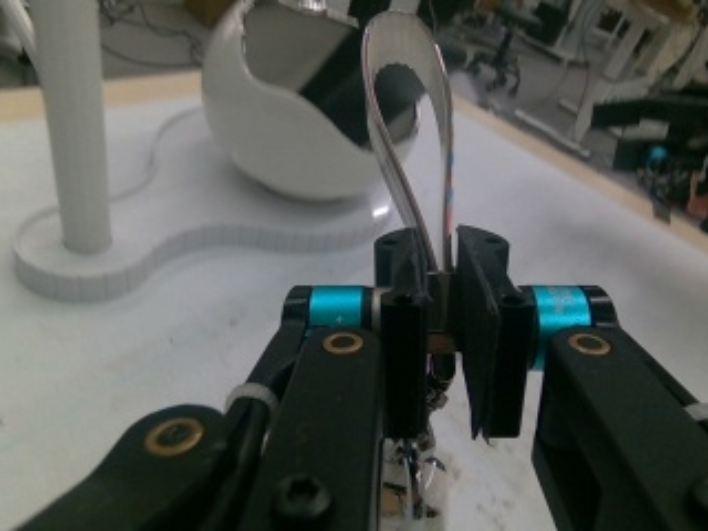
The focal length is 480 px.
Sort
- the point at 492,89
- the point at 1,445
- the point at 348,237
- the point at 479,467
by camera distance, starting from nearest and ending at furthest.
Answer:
the point at 1,445, the point at 479,467, the point at 348,237, the point at 492,89

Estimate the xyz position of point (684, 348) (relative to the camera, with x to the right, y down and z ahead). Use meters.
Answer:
(0.244, 0.061, 0.333)

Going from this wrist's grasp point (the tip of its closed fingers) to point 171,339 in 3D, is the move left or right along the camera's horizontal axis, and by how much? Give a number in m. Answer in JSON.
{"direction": "left", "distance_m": 0.102}

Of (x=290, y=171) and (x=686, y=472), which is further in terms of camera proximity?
(x=290, y=171)

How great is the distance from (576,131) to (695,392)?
2528 millimetres

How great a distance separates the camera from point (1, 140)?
30.4cm

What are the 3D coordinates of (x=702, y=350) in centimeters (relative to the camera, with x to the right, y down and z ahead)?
(26.2, 6.4, 33.8)

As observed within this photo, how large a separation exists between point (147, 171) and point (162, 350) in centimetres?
13.4

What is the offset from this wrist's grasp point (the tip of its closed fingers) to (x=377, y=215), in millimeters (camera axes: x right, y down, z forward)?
(-3, -42, 218)

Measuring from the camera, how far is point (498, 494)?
20.8 cm

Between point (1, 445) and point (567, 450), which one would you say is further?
point (1, 445)

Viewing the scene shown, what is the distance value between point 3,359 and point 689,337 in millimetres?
422

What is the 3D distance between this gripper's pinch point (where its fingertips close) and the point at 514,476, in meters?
0.149

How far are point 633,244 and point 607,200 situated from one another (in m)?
0.085

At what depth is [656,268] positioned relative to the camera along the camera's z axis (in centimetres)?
41.6

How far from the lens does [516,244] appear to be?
377 millimetres

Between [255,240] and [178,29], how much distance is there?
2.302 m

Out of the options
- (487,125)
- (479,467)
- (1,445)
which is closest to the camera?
(1,445)

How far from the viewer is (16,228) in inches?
10.02

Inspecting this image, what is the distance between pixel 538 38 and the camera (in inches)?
145.46

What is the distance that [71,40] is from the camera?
18.0cm

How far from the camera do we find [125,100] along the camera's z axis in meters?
0.379

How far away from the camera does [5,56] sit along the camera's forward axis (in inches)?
65.33

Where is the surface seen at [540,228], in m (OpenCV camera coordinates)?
(0.164, -0.032, 0.409)

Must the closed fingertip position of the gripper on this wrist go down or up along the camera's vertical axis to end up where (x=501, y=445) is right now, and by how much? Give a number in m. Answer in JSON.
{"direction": "down", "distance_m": 0.080}

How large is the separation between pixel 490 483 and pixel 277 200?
0.659ft

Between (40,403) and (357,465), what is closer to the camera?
(357,465)
